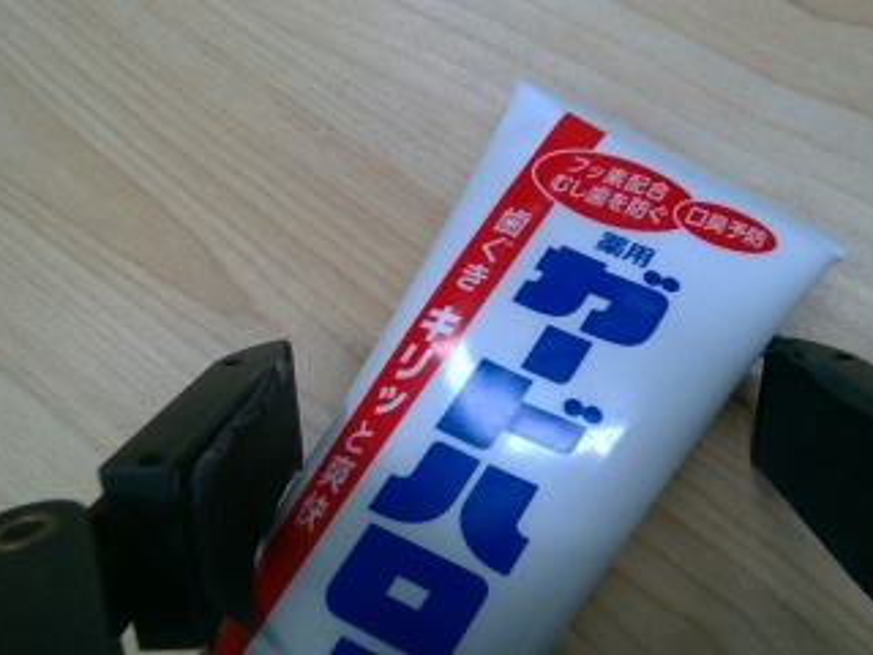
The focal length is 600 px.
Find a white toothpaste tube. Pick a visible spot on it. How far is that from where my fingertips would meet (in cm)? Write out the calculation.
Where the fingertips would meet: at (523, 361), depth ≈ 11.2 cm
White toothpaste tube: at (612, 282), depth ≈ 8.9 cm
Forward = object depth - fingertip depth = 8.9 - 11.2 = -2.3 cm
Right of the fingertips ≈ 1.2 cm
Down from the fingertips ≈ -1.3 cm
Distance = sqrt(forward^2 + right^2 + down^2) = sqrt((-2.3)^2 + 1.2^2 + (-1.3)^2) = 2.9 cm
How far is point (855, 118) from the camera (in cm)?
10.8
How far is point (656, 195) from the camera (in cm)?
9.2
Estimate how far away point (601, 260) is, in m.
0.090
